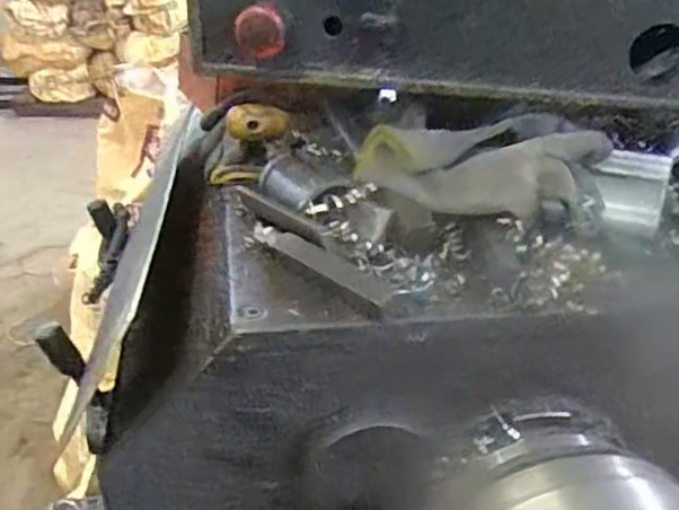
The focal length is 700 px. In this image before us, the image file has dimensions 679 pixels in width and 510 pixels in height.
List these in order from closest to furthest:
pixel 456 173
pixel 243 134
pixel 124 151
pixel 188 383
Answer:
pixel 188 383 < pixel 456 173 < pixel 243 134 < pixel 124 151

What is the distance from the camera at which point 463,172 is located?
20.58 inches

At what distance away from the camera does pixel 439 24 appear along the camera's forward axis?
53.5 cm

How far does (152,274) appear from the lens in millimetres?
585

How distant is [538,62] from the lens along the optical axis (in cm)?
54.1

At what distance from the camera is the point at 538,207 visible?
0.503 metres

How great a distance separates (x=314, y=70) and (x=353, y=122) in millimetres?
60

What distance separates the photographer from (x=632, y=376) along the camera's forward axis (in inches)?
19.42

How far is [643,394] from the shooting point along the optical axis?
50.6 cm

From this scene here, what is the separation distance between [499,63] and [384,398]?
0.273 meters

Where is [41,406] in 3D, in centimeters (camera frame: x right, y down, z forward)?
(-82.1, 41.8, 192.7)

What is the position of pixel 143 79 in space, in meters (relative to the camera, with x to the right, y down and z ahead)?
(-0.509, -0.456, 1.820)

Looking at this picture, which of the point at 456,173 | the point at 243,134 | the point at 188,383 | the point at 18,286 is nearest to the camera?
the point at 188,383

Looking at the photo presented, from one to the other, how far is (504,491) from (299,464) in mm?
141

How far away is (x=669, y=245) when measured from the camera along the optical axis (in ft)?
1.670

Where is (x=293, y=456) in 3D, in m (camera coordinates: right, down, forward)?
(-0.031, 0.138, 0.479)

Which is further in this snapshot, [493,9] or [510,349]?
[493,9]

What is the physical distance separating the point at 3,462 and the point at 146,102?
1.004 metres

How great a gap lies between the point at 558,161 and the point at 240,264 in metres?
0.238

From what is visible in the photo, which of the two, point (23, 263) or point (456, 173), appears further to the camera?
point (23, 263)

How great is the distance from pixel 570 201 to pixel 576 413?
0.493 ft

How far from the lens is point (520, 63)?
0.543 metres

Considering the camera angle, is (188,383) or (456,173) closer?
(188,383)
